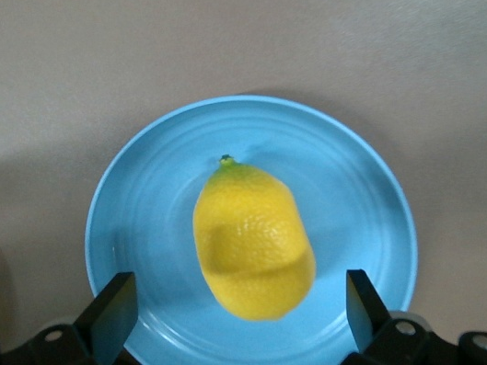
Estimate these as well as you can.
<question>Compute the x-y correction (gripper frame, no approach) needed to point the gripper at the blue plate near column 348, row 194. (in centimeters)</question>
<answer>right 6.0 centimeters; up 2.5 centimeters</answer>
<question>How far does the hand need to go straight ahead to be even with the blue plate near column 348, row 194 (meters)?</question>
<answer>approx. 0.050 meters</answer>
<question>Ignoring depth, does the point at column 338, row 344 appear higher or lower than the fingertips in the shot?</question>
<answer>lower</answer>
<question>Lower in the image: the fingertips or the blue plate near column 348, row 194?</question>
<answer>the fingertips</answer>
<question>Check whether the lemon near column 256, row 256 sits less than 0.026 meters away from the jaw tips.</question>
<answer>yes</answer>
